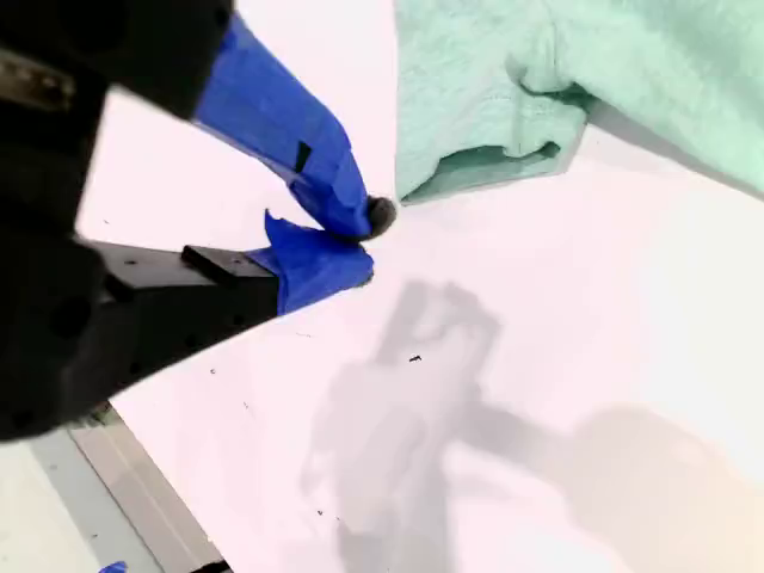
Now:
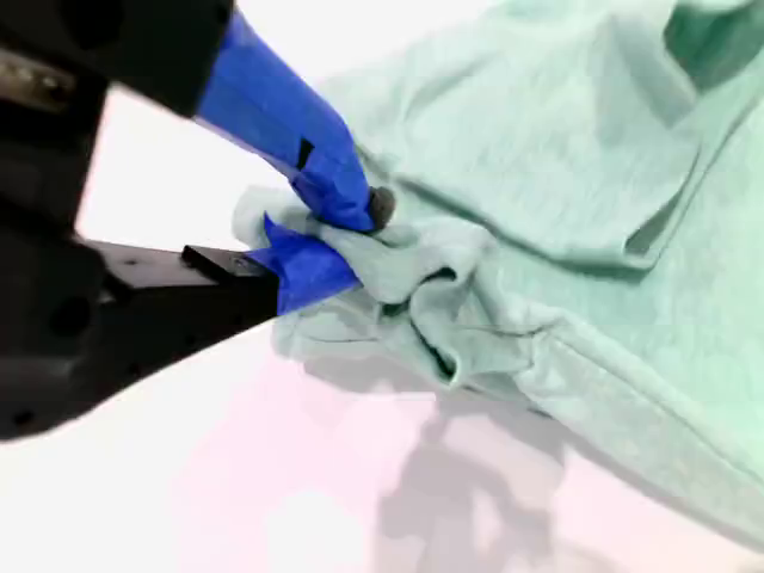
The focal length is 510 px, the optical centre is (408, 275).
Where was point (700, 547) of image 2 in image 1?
[695, 271]
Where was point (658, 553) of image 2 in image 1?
[653, 274]
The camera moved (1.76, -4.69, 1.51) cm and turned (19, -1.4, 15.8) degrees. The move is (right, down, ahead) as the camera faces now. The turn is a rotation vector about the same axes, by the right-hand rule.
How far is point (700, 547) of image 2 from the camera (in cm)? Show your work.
In image 1: (695, 271)
Lens distortion: too large to triangulate
Depth by eye ≈ 12.4 cm
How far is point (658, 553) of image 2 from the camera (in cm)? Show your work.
In image 1: (653, 274)
Lens distortion: too large to triangulate
Depth by eye ≈ 13.0 cm
